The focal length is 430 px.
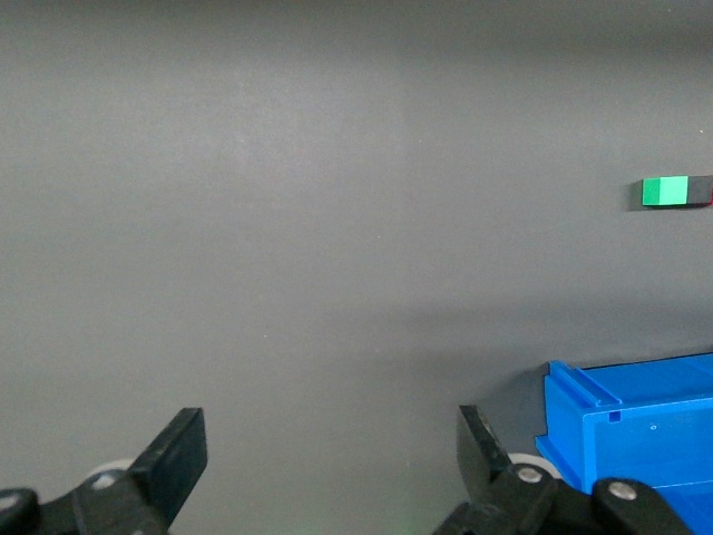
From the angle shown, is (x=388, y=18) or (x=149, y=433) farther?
(x=149, y=433)

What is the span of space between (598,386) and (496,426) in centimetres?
16.8

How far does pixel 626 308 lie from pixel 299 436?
0.506m

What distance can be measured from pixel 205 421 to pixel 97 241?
297 mm

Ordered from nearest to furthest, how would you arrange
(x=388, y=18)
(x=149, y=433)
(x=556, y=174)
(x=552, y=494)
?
(x=552, y=494) → (x=388, y=18) → (x=556, y=174) → (x=149, y=433)

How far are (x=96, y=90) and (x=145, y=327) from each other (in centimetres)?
31.8

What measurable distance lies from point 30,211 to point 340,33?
47.4 cm

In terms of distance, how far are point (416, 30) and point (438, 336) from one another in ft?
1.323

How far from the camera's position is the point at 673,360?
61.2cm

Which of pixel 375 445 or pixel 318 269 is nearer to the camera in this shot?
pixel 318 269

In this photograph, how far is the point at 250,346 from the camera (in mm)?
612

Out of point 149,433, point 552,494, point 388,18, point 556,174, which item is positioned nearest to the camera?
point 552,494

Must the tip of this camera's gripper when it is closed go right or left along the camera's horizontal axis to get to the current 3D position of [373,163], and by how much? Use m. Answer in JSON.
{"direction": "right", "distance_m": 0.028}

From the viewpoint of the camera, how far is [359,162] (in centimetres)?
56.9

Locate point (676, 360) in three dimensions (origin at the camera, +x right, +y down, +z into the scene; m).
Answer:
(0.453, 0.126, 0.611)

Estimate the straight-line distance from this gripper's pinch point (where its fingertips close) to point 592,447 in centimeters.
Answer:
44.8

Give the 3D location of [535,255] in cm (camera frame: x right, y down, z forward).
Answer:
(24.1, -2.3, 59.2)

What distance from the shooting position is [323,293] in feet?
1.968

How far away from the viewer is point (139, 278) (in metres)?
0.594

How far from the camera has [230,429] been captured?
634 mm

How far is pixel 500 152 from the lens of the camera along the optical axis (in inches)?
22.37

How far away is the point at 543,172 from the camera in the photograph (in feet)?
1.880

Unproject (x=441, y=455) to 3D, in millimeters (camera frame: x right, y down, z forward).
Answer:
(122, 273, 643)

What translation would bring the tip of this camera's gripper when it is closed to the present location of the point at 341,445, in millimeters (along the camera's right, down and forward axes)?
(-17, 194, 475)

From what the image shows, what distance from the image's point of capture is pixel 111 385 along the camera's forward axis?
0.621m

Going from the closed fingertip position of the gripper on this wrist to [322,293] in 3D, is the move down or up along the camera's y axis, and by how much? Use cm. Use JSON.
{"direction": "up", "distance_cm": 3.3}

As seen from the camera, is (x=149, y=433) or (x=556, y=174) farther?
(x=149, y=433)
